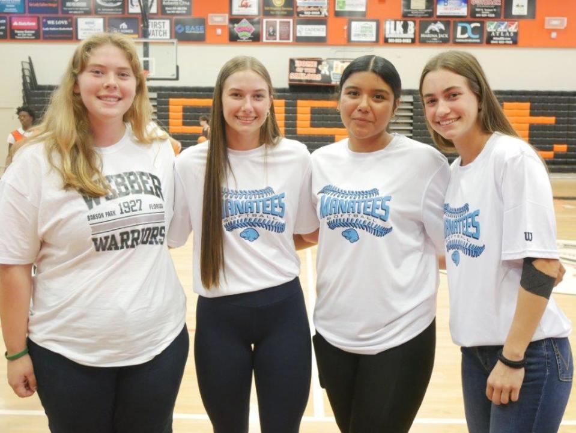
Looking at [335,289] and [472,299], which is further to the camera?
[335,289]

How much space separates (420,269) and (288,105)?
11945 millimetres

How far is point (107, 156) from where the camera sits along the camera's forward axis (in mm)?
1711

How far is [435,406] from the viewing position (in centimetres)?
308

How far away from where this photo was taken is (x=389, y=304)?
1.84m

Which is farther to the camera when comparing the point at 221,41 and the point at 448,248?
the point at 221,41

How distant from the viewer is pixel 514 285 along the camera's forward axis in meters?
1.56

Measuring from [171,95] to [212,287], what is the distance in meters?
12.2

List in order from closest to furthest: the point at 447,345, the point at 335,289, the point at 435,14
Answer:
the point at 335,289 < the point at 447,345 < the point at 435,14

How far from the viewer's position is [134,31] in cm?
1340

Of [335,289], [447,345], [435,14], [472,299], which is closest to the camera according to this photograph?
[472,299]

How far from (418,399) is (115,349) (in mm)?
1052

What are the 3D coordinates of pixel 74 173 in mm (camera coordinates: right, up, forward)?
(-632, 128, 1601)

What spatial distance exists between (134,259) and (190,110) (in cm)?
1220

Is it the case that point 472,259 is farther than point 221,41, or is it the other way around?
point 221,41

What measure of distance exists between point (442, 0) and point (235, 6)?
5063mm

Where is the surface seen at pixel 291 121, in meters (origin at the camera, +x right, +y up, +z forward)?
(0.07, 2.38, 13.49)

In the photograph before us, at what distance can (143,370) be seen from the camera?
1703mm

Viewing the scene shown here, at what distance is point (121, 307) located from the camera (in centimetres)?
164

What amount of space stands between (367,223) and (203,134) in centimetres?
1090

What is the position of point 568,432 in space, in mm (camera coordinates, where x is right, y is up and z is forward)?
(1424, -1098, 2750)

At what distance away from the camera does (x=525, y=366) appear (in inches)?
60.1

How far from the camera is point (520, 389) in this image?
1520 millimetres
